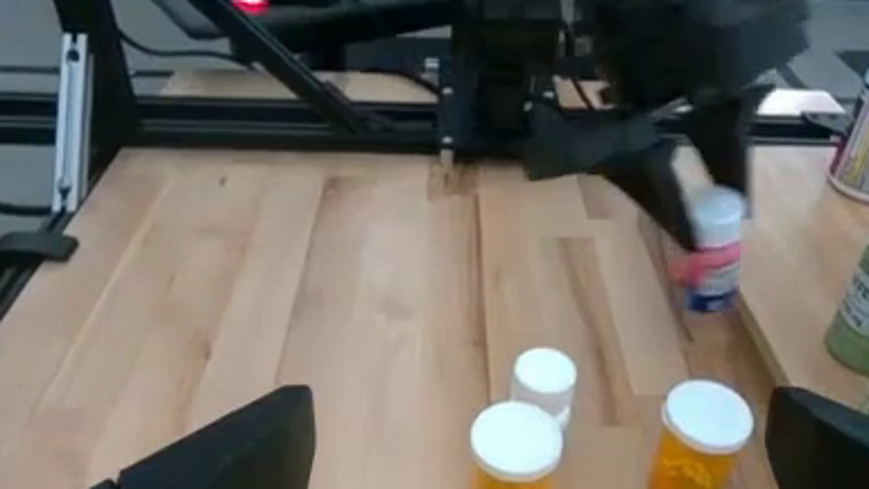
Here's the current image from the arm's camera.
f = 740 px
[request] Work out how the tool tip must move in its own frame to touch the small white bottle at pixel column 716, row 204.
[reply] Right 12.4 centimetres / down 4.9 centimetres / forward 32.0 centimetres
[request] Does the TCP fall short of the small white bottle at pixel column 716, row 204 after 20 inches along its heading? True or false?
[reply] False
